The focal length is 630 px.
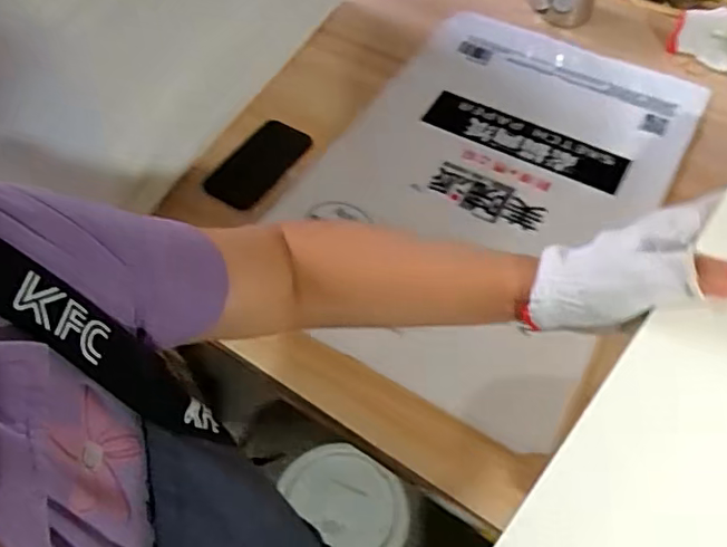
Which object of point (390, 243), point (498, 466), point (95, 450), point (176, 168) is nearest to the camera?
point (95, 450)

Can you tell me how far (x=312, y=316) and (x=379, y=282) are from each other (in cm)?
6.3

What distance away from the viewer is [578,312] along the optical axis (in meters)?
0.369

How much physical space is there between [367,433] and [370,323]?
9.07 inches

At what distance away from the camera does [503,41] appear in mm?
969

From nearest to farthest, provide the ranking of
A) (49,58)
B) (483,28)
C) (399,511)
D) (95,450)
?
1. (95,450)
2. (49,58)
3. (483,28)
4. (399,511)

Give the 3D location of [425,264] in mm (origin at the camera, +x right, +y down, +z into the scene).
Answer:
(41, -6, 414)

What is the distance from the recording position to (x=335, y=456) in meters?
1.194

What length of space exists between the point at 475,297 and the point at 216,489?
0.635 ft

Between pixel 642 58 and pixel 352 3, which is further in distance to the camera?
pixel 352 3

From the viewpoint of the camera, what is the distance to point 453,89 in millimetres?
910

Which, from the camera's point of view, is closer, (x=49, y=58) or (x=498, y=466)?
(x=49, y=58)

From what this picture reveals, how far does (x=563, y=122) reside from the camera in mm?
868

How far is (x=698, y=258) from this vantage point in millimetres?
334

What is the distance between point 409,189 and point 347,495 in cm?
62.4

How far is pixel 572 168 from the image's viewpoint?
83.3 cm

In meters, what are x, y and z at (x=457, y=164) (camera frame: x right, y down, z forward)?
(0.125, -0.144, 0.838)

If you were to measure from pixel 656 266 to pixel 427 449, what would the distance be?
14.29 inches

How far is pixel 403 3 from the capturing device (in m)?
1.081

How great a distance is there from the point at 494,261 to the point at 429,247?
44mm

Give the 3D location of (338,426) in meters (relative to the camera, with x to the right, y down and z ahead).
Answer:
(-0.026, 0.159, 0.657)

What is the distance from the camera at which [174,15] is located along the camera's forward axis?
2.064 ft

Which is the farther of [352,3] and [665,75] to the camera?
[352,3]
